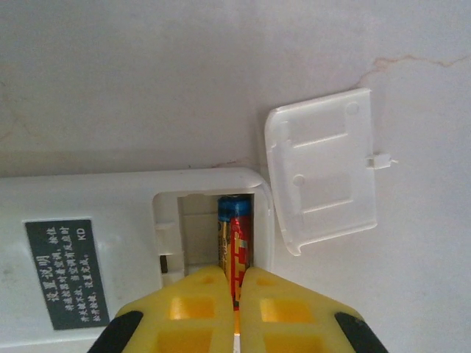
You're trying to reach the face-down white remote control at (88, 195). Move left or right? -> left
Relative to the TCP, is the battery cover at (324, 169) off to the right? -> yes
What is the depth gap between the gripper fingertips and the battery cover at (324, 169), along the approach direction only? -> approximately 0.013 metres
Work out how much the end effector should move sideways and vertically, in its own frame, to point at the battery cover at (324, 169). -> 0.027 metres right; 0.034 metres up
